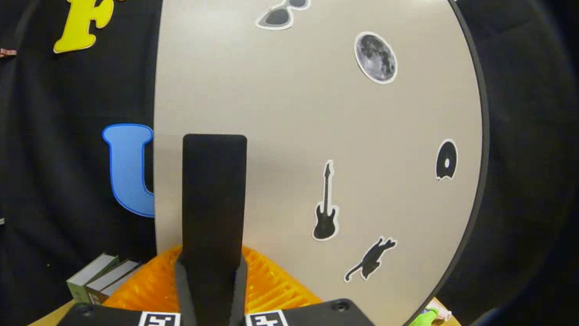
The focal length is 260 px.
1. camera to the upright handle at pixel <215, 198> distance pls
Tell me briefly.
The camera sees the upright handle at pixel <215, 198> at a depth of 0.116 meters.
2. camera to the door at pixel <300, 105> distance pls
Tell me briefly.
The camera sees the door at pixel <300, 105> at a depth of 0.175 meters.
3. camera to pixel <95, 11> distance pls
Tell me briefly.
The camera sees pixel <95, 11> at a depth of 0.476 meters.
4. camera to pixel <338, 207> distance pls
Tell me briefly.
The camera sees pixel <338, 207> at a depth of 0.194 meters.
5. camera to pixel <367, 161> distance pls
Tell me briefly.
The camera sees pixel <367, 161> at a depth of 0.196 meters.
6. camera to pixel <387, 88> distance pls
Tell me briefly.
The camera sees pixel <387, 88> at a depth of 0.195 meters.
